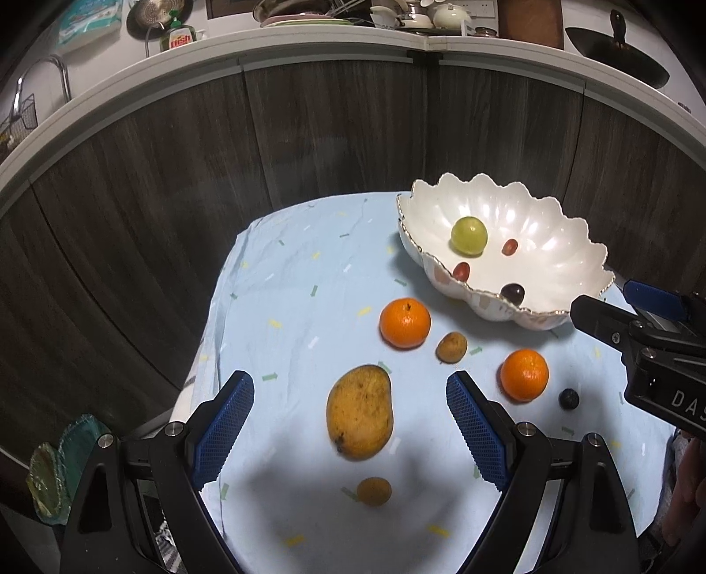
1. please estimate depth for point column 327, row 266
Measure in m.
0.328
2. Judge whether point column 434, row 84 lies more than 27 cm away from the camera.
Yes.
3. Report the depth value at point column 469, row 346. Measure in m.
0.238
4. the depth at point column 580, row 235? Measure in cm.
26.8
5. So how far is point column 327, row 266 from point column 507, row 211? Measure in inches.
11.3
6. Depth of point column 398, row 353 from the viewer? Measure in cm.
24.0
